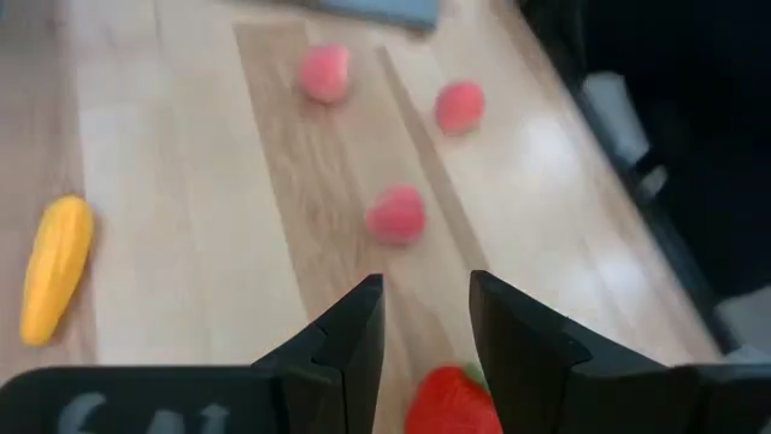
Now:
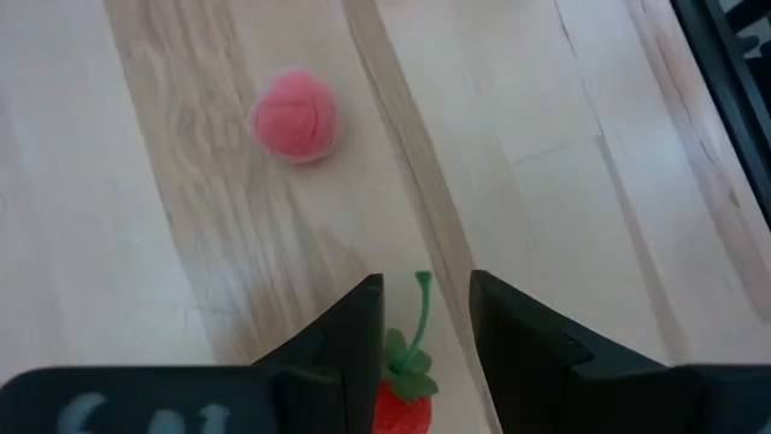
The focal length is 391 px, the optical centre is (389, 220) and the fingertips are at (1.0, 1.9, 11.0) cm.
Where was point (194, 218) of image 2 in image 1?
[316, 279]
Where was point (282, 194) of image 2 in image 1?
[380, 266]
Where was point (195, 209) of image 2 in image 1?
[317, 273]
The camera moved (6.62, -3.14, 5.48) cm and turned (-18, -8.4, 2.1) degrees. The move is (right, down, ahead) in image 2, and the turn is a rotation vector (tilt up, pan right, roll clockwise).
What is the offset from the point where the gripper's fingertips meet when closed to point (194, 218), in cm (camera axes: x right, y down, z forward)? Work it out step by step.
In image 1: (316, 279)
Lens distortion: small
Corrected for the turn = (316, 279) rotated by (18, 8.4, -2.1) degrees = (374, 157)
Shift in x = 374 − 194 = 180 px
Pixels from centre = 374 − 389 = -15 px
Depth = (focal length × move right − pixels from centre × move ahead) / shift = (391 × 6.62 − (-15) × 5.48) / 180 = (2588.42 − (-82.2)) / 180 = 2670.62 / 180 = 14.8 cm
Right of the camera = (x − centre x) × depth / focal length = (194 − 389) × 14.8 / 391 = -7.4 cm
Down from the camera = (y − centre y) × depth / focal length = (218 − 220) × 14.8 / 391 = -0.1 cm
Offset = (right, down, depth) − fingertips = (-7.4, -0.1, 14.8) − (1.0, 1.9, 11.0) = (-8.4, -2.0, 3.8) cm
Between the fingers? no
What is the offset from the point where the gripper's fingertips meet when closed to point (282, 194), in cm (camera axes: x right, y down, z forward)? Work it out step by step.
In image 1: (380, 266)
Lens distortion: small
Corrected for the turn = (380, 266) rotated by (18, 8.4, -2.1) degrees = (438, 141)
Shift in x = 438 − 282 = 156 px
Pixels from centre = 438 − 389 = 49 px
Depth = (focal length × move right − pixels from centre × move ahead) / shift = (391 × 6.62 − 49 × 5.48) / 156 = (2588.42 − 268.52) / 156 = 2319.9 / 156 = 14.9 cm
Right of the camera = (x − centre x) × depth / focal length = (282 − 389) × 14.9 / 391 = -4.1 cm
Down from the camera = (y − centre y) × depth / focal length = (194 − 220) × 14.9 / 391 = -1.0 cm
Offset = (right, down, depth) − fingertips = (-4.1, -1.0, 14.9) − (1.0, 1.9, 11.0) = (-5.1, -2.9, 3.9) cm
Between the fingers? no
